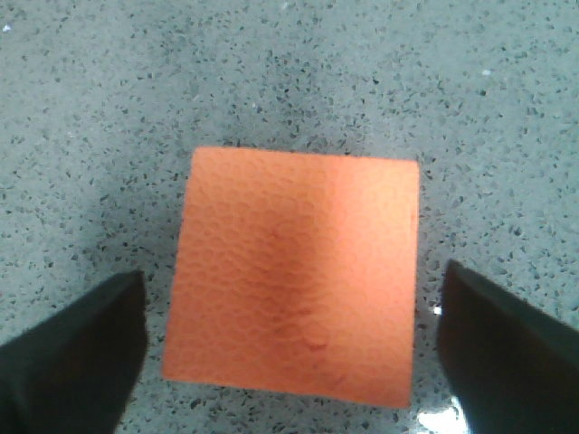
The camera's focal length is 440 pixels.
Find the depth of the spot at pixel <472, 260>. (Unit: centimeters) 16.3 centimetres
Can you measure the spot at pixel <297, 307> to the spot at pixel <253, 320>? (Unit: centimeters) 1.1 centimetres
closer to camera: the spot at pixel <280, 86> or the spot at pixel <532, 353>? the spot at pixel <532, 353>
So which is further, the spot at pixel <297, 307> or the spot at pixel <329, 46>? the spot at pixel <329, 46>
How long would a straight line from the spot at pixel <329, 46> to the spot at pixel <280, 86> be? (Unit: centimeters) 2.7 centimetres
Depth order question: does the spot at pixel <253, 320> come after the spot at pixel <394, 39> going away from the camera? no
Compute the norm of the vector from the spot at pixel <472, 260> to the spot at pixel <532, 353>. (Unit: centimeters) 9.3 centimetres
